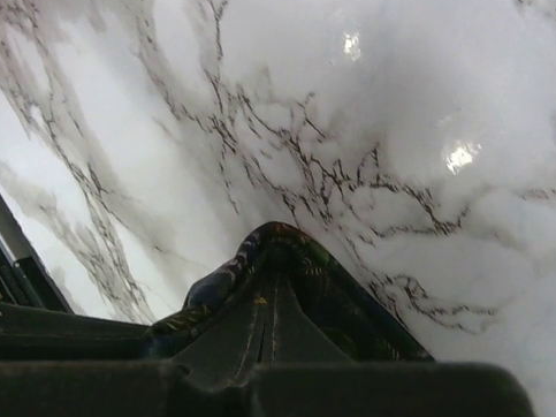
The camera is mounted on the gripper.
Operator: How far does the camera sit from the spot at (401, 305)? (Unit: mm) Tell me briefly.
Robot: Depth: 130 millimeters.
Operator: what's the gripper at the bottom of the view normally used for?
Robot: It's used to grasp and hold objects.
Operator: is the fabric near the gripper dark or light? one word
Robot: Dark
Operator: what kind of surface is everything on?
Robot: White marble-patterned surface with dark veins
